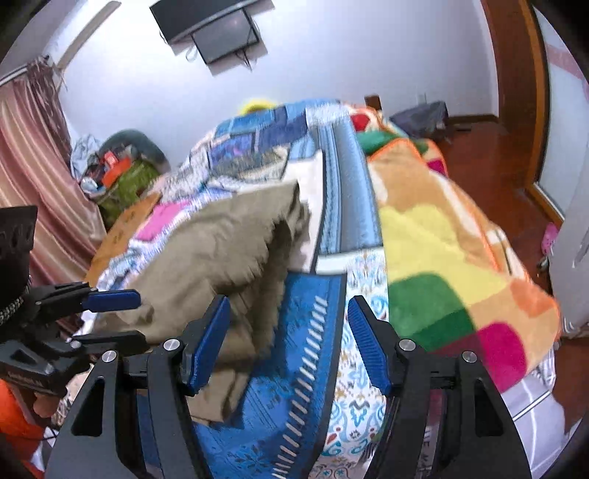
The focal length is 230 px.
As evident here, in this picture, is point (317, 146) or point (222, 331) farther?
point (317, 146)

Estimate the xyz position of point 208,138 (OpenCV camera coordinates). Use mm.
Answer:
(-320, -427, 810)

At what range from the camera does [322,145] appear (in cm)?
47.4

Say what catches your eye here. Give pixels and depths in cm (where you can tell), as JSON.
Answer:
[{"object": "curtain", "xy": [34, 176]}, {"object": "green bag", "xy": [125, 181], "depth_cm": 133.9}, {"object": "wall television", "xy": [207, 19]}, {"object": "bright colour-block blanket", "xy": [441, 258], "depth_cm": 21.5}]

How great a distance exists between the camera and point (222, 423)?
13.8 centimetres

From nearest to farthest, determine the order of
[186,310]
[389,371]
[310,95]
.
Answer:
[389,371], [186,310], [310,95]

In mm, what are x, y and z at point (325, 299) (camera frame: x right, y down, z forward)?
(39, 57, 230)

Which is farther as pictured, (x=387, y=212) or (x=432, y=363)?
(x=387, y=212)

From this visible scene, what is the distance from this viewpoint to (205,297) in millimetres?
189

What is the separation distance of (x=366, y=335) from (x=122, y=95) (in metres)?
2.156

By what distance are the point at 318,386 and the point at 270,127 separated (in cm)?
78.6

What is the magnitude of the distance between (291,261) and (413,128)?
1.399m

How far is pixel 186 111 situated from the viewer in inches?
54.37

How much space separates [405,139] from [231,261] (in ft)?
1.294

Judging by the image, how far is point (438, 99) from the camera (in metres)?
1.242

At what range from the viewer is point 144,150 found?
145.3 centimetres

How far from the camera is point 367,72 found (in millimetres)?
1181

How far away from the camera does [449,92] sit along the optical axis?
1.169 m
